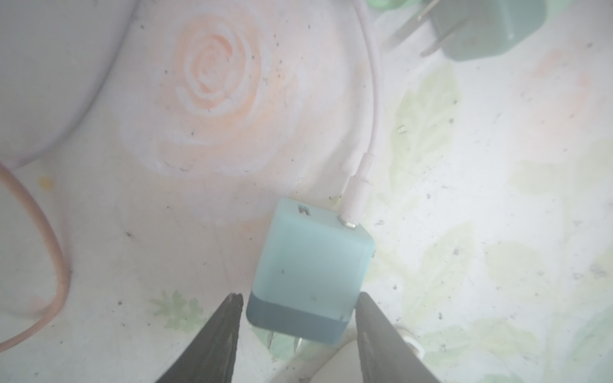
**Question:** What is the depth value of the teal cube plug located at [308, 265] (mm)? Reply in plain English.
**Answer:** 79mm or so.

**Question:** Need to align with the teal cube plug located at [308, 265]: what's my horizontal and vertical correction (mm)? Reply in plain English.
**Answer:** Adjust 4mm right and 27mm up.

